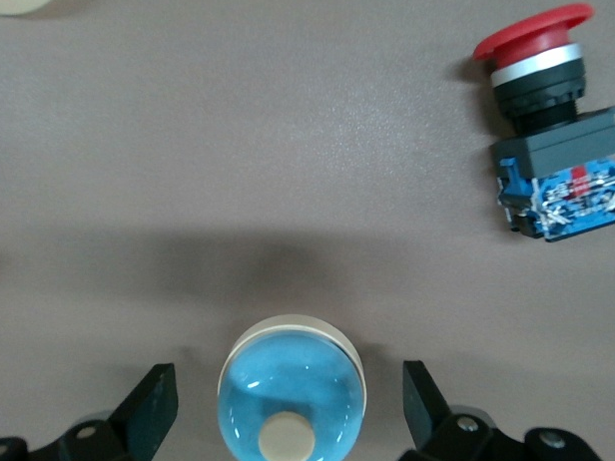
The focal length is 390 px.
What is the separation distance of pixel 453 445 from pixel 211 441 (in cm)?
12.7

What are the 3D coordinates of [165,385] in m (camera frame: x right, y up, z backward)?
(-0.051, -0.056, -0.140)

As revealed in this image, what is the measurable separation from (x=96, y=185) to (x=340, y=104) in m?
0.11

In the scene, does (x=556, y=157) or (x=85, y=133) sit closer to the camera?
(x=556, y=157)

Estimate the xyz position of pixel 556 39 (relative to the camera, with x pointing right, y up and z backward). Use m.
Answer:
(0.084, 0.064, -0.127)

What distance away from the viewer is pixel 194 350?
0.18 metres

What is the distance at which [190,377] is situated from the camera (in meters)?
0.18

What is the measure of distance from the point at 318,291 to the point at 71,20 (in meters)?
0.16

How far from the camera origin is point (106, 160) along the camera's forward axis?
0.552 feet

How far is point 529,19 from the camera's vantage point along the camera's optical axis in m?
0.12

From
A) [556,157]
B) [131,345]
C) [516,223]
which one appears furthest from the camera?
[131,345]

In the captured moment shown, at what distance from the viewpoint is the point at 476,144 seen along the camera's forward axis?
0.527 feet

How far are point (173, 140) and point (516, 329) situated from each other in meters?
0.17

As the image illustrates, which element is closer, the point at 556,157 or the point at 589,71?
the point at 556,157

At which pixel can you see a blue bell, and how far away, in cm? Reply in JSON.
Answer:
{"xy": [292, 398], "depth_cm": 13.7}

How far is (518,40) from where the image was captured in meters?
0.13

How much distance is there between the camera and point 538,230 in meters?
0.14

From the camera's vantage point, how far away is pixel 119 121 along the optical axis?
0.546 feet
